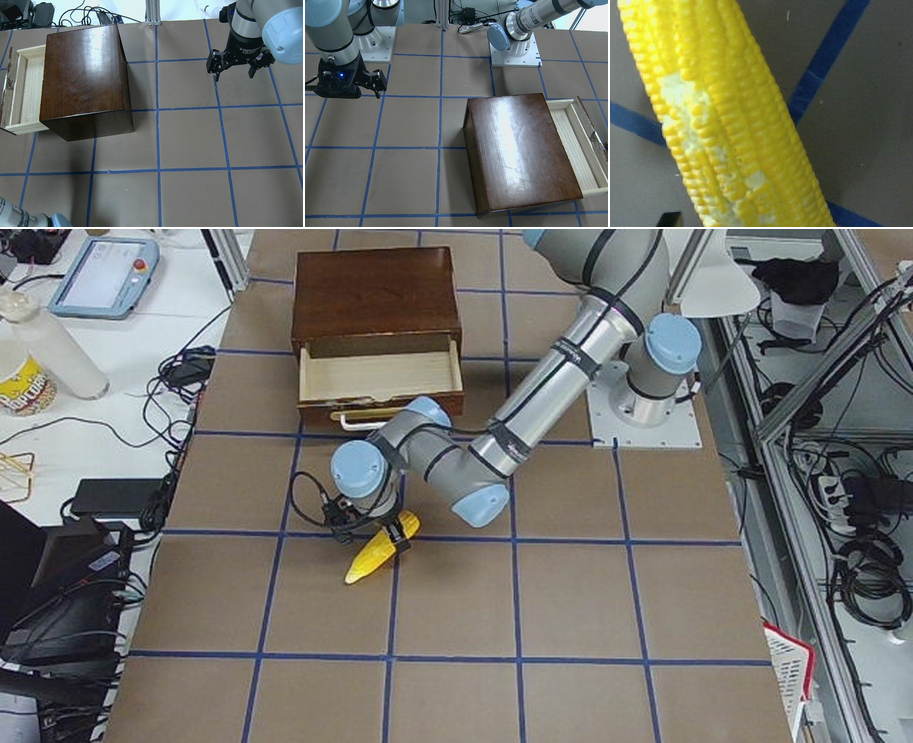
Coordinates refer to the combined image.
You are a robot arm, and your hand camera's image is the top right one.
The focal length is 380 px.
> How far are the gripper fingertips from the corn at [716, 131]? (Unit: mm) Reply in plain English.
The corn at [716, 131] is located 52 mm from the end effector's fingertips.
